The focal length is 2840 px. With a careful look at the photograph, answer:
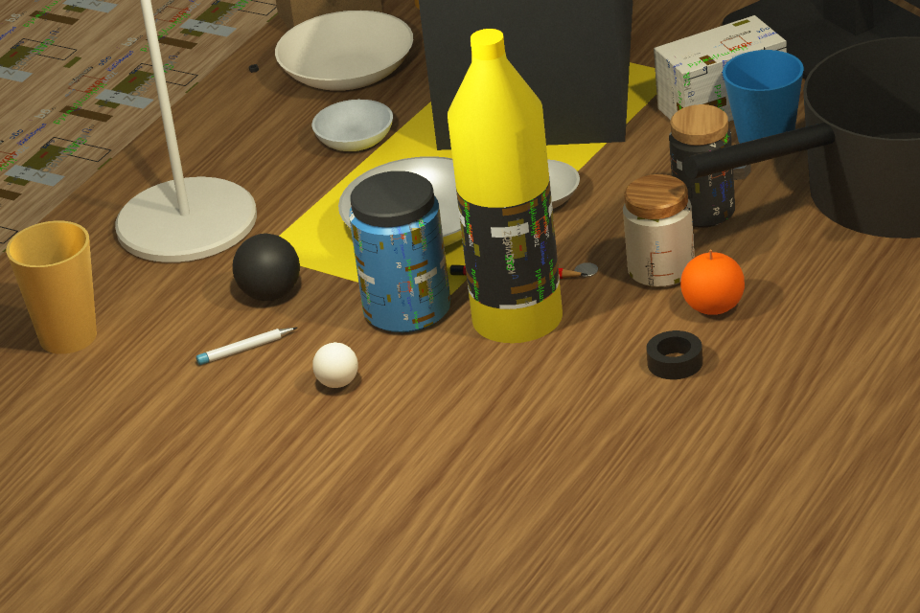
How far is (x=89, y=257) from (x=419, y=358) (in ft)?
1.097

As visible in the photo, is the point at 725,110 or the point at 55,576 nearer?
the point at 55,576

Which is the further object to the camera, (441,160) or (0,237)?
(0,237)

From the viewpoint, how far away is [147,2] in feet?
9.154

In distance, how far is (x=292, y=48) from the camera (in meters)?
3.183

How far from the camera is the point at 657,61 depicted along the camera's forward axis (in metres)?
2.998

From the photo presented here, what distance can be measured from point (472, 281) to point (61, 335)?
16.04 inches

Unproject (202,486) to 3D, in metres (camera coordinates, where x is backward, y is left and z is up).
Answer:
(-2.579, 0.234, -0.163)

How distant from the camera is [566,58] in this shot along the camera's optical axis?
9.641 feet

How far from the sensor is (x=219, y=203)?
2946 mm

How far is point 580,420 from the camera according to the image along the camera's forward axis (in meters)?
2.602

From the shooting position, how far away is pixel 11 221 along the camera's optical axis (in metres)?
4.707

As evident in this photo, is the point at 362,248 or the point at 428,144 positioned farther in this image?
the point at 428,144

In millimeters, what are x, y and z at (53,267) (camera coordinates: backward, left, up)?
(-2703, 387, 37)

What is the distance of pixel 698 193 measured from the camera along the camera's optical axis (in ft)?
9.233

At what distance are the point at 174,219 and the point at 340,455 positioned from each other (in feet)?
1.452

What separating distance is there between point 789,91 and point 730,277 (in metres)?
0.299
